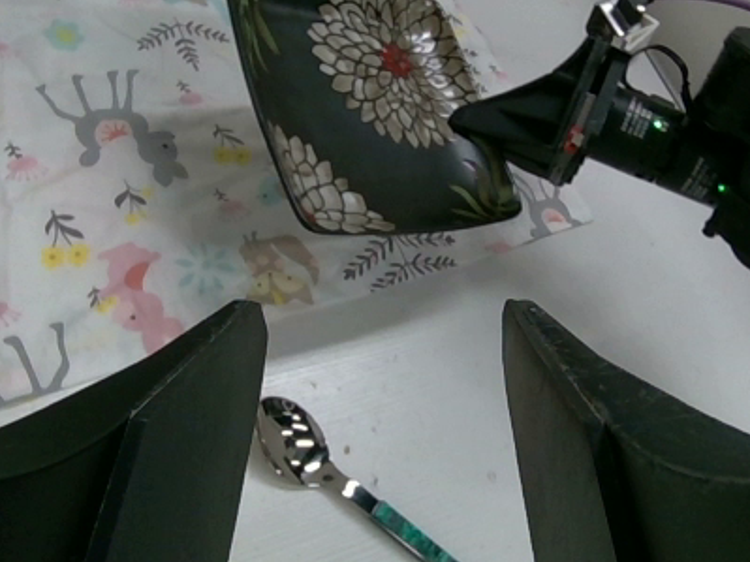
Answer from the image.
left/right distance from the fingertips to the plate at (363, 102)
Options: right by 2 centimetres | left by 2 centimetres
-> left by 2 centimetres
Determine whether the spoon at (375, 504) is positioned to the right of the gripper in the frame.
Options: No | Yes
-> No
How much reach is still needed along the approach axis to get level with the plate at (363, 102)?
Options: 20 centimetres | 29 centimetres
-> 29 centimetres
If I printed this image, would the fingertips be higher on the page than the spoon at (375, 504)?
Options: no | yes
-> yes
